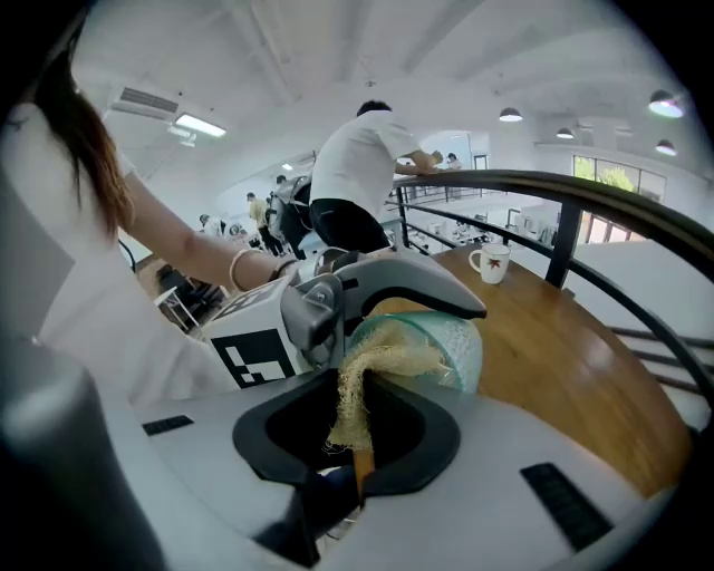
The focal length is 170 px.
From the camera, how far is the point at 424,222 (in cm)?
326.8

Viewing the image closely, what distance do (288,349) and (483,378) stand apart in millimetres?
304

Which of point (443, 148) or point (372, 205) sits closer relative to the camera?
point (372, 205)

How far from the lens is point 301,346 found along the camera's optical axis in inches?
3.91

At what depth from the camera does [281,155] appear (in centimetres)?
265.1

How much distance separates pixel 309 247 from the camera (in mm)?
1189

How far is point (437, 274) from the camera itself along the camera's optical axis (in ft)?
0.33

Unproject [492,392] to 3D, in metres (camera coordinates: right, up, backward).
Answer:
(0.219, -0.167, -0.196)

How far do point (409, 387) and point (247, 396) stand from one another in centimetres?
8.0

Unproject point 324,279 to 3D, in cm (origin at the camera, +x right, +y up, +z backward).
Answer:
(-2.1, 0.5, -11.5)

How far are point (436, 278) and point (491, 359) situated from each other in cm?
27.4

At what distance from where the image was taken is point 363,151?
0.61 m

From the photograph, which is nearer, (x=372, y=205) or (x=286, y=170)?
(x=372, y=205)

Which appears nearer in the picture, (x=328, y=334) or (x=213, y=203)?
(x=328, y=334)

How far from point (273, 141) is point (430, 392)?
4006 mm

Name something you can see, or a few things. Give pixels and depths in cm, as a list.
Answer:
- pale fibre scrubber (357, 387): 9.2 cm

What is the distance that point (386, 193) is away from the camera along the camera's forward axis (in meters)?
0.75

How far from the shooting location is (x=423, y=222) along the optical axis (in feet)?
10.72
